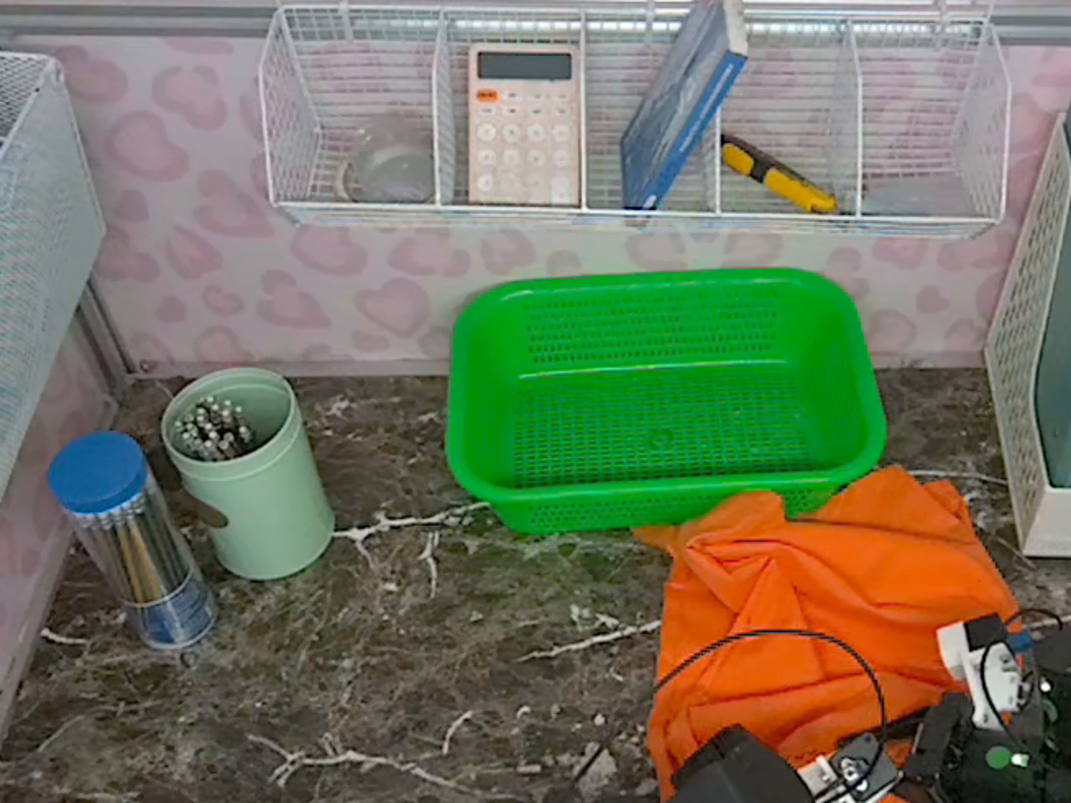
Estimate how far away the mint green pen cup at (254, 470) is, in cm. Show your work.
Edge pixels: (198, 496), (309, 443)
True span ≈ 10.3 cm
Apparent span = √((309 - 198)² + (496 - 443)²) = 123 px
Focal length ≈ 1230 px
Depth = focal length · true span / apparent span = 1230 · 10.3 / 123 = 103.0 cm
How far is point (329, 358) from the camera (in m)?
1.27
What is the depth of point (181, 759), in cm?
96.8
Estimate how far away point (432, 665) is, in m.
1.02
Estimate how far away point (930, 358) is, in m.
1.26
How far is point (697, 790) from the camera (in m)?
0.62
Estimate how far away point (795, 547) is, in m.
1.01
